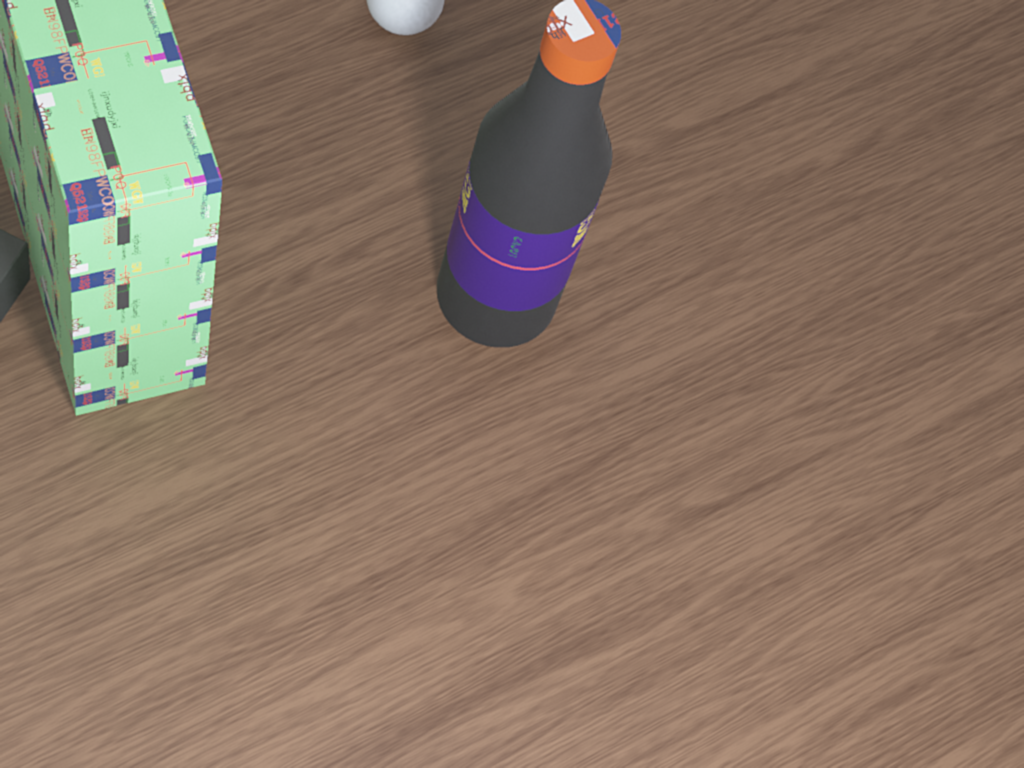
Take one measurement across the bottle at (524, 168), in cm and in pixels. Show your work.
True size ~ 5.8 cm
Edges: (473, 151), (600, 193)
Size in pixels = sqrt((600 - 473)**2 + (193 - 151)**2) = 134 px
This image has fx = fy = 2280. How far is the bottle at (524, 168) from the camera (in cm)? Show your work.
Distance from the camera = focal length * true size / size in pixels = 2280 * 5.8 / 134 = 98.7 cm
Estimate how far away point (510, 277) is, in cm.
103.8
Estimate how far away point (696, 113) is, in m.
1.178
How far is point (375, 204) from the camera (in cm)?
112.6
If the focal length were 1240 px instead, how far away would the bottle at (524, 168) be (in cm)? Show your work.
Distance from the camera = focal length * true size / size in pixels = 1240 * 5.8 / 134 = 53.7 cm
